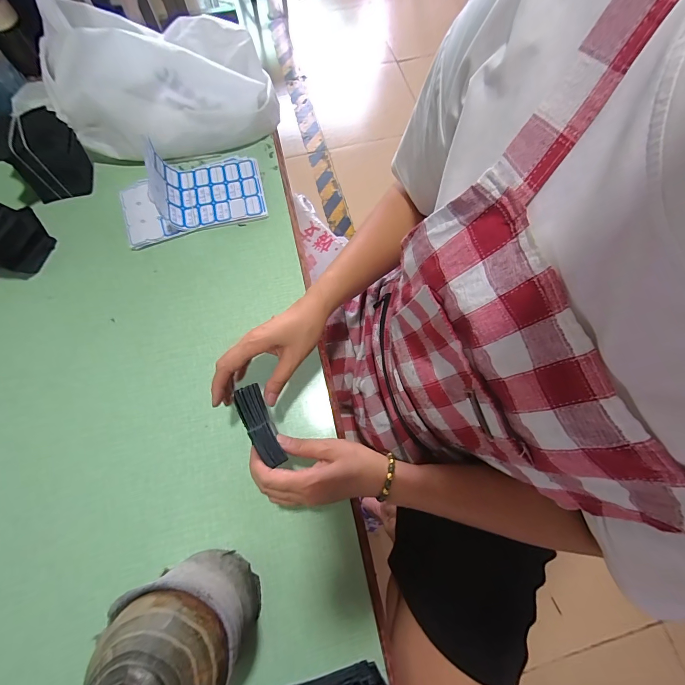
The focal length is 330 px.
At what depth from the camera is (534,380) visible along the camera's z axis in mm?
213

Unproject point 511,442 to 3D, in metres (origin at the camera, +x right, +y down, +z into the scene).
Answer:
(0.125, 0.074, 0.246)

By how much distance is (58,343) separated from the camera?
45.5 centimetres

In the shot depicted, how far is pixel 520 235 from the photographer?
0.201 metres

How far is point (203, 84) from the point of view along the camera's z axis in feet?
1.651

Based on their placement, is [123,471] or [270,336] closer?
[270,336]

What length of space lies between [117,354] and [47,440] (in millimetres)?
128

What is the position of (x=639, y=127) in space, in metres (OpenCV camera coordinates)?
(0.137, -0.100, 0.154)

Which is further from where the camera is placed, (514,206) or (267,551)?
(267,551)

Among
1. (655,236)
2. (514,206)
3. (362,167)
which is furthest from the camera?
(362,167)

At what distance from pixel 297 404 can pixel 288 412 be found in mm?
15

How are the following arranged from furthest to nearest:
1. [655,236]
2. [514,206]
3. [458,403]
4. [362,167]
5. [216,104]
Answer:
[362,167] > [216,104] > [458,403] > [514,206] > [655,236]

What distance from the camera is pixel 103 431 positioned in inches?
16.54

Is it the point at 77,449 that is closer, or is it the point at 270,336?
the point at 270,336

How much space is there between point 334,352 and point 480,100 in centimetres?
36.0

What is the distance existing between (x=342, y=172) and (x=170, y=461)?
5.348ft

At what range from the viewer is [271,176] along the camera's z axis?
563 millimetres

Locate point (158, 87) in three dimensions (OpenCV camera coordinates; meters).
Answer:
(-0.268, -0.371, 0.484)

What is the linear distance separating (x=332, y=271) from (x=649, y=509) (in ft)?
1.085

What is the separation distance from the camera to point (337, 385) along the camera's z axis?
0.530 meters

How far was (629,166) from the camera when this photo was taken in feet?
0.524

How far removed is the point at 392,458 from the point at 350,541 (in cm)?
12.4

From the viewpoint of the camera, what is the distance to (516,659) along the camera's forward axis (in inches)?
14.93
